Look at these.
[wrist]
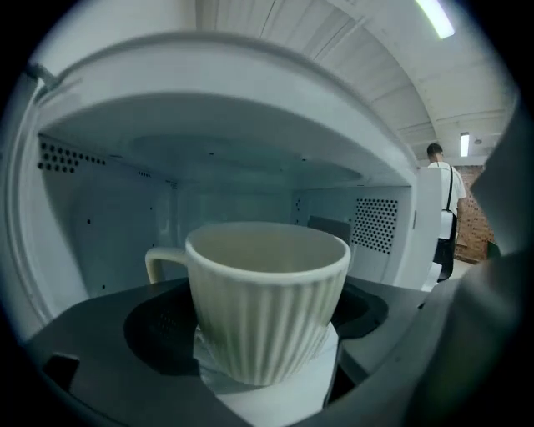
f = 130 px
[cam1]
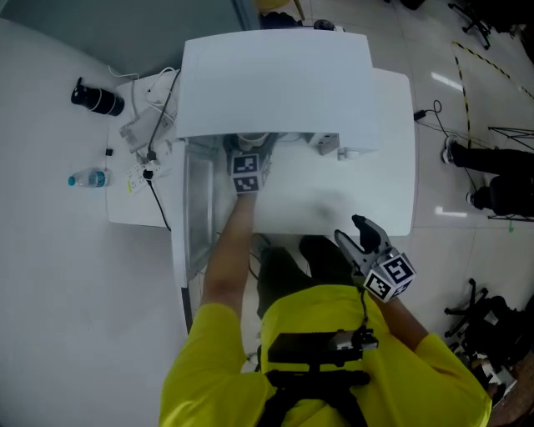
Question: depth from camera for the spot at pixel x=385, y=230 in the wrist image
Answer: Its depth is about 8.3 inches.

